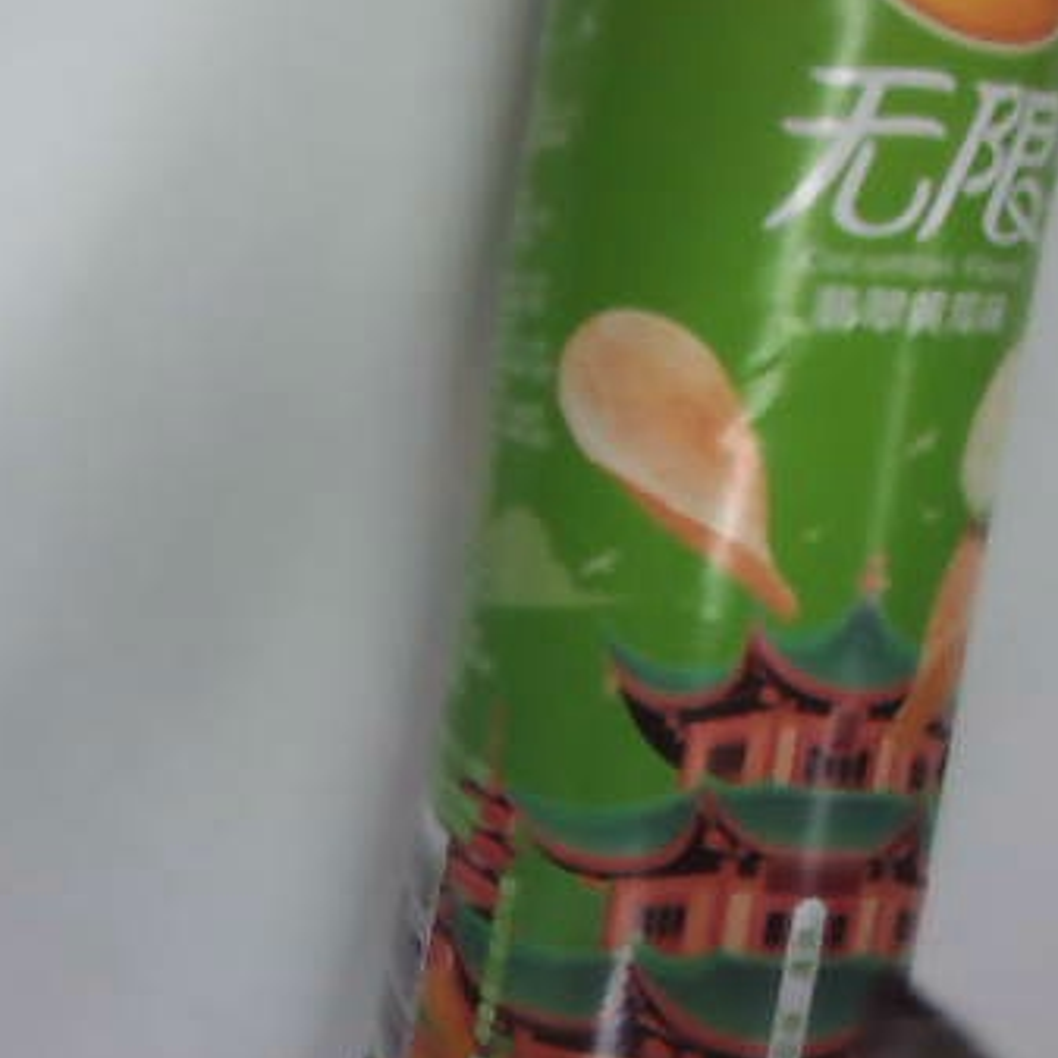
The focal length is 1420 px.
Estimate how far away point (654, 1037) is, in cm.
15.2
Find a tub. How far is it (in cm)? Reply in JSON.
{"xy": [761, 475], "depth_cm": 14.8}
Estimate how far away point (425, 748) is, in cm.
22.0
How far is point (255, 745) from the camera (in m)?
0.220
